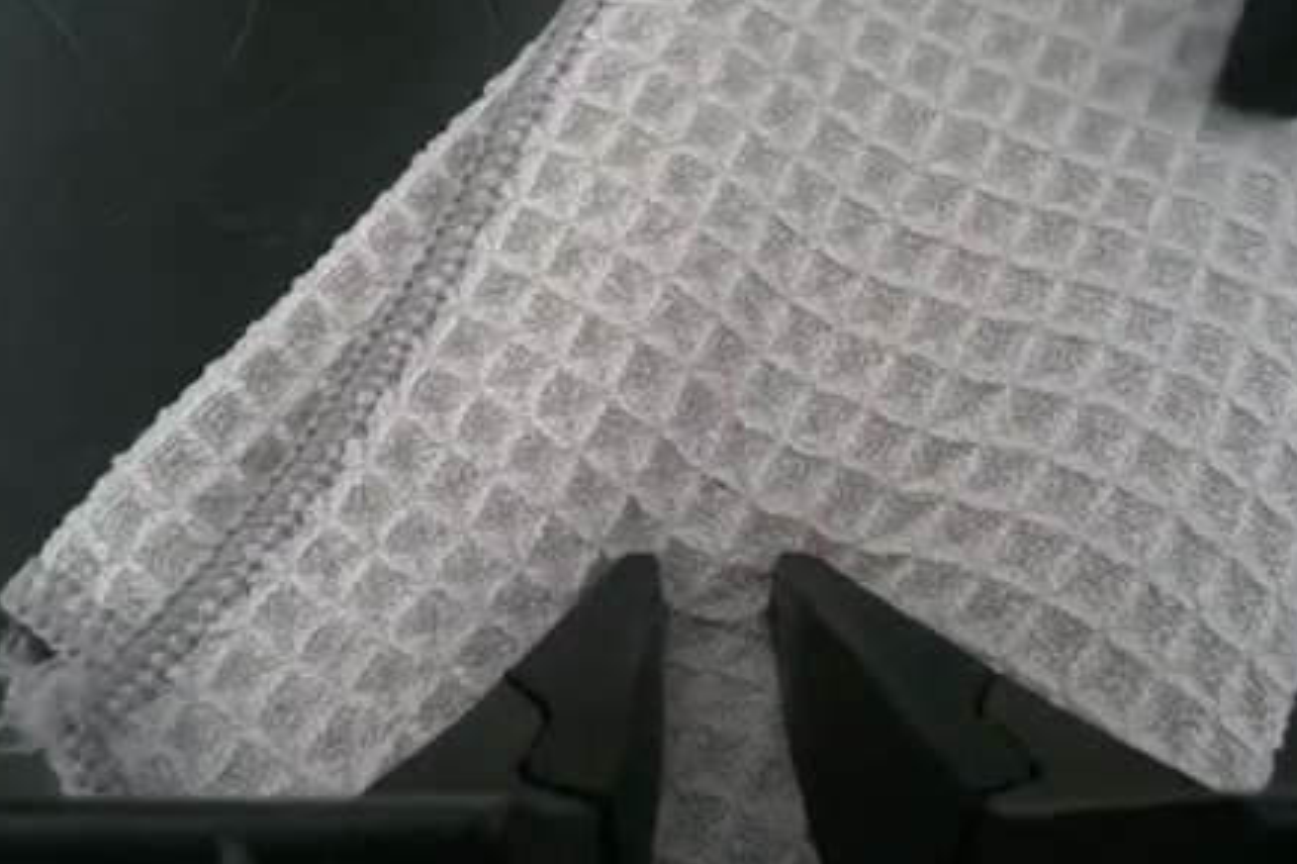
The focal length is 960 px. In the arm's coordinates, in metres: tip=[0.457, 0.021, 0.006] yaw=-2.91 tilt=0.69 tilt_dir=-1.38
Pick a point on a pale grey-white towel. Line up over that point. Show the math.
Pale grey-white towel: at (868, 339)
Spot straight below the gripper: (717, 612)
Gap right in the picture ~ 0.019 m
Gap up in the picture ~ 0.033 m
Picture right, in the arm's axes = (cos(yaw), sin(yaw)) = (cos(-2.91), sin(-2.91)) = (-0.973, -0.230)
Picture up, in the arm's axes = (-sin(yaw), cos(yaw)) = (0.230, -0.973)
Move = gap right * picture right + gap up * picture up = 0.019 * (-0.973, -0.230) + 0.033 * (0.230, -0.973) = (-0.011, -0.036) m
New position = tip + move = (0.457, 0.021) + (-0.011, -0.036) = (0.446, -0.015) m
Length of the move = sqrt((-0.011)**2 + (-0.036)**2) = 0.038 m
Lined up already (within 0.02 m)? 0.038 >= 0.02, so no
